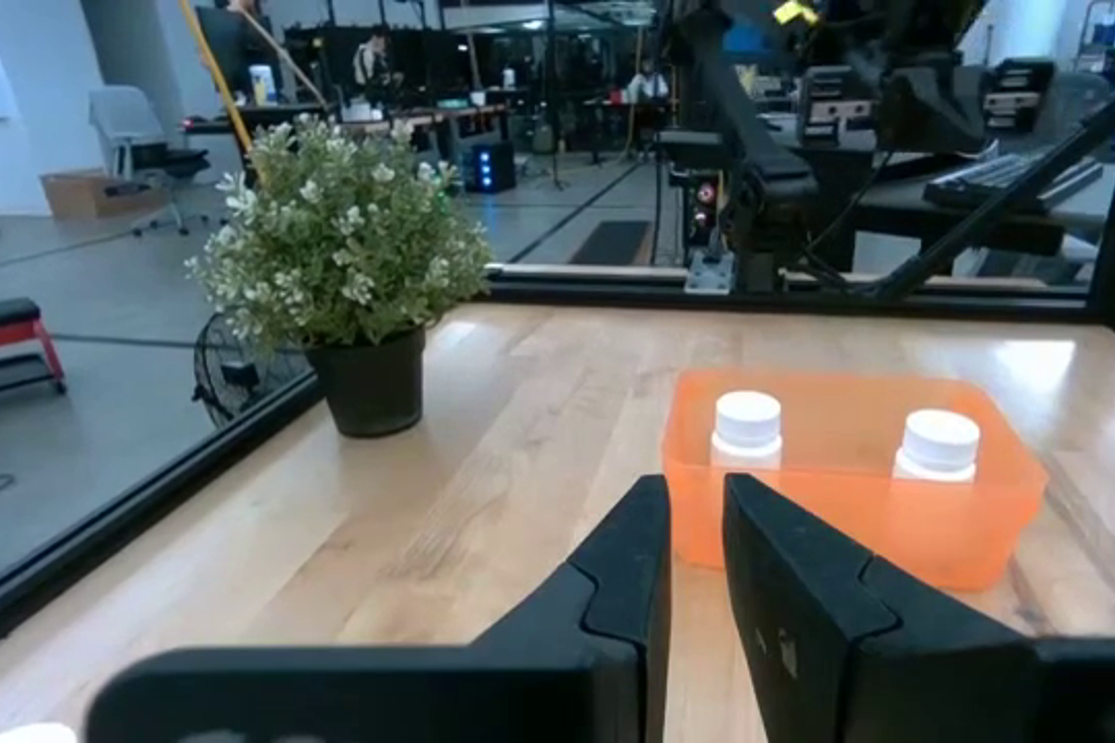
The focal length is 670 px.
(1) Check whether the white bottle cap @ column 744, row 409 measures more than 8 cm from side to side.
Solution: no
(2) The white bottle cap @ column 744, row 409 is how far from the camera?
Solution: 364 mm
